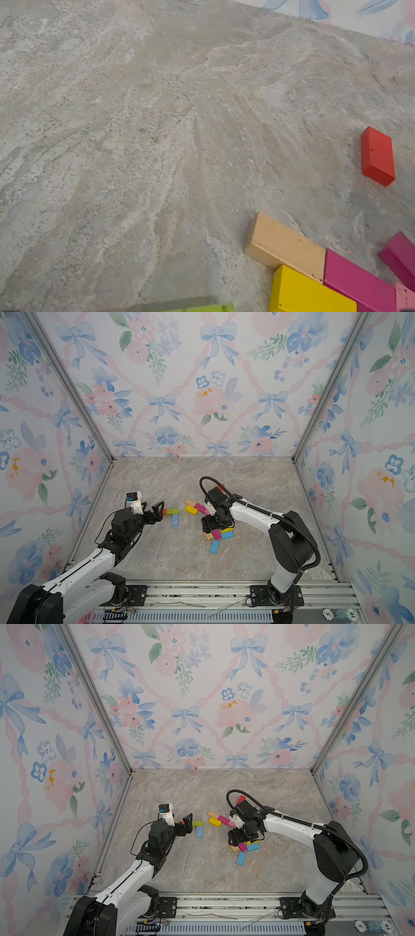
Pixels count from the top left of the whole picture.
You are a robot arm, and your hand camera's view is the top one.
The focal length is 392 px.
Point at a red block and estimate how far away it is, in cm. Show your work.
Pixel: (377, 156)
Opposite edges: (377, 130), (379, 183)
Size in pixels = sqrt((379 - 377)^2 + (183 - 130)^2) = 53 px
Physical size: about 5.8 cm
Distance from the camera = focal length * physical size / size in pixels = 392 * 5.8 / 53 = 42.9 cm
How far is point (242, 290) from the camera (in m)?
0.267
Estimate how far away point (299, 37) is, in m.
0.533
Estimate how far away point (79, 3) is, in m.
0.407
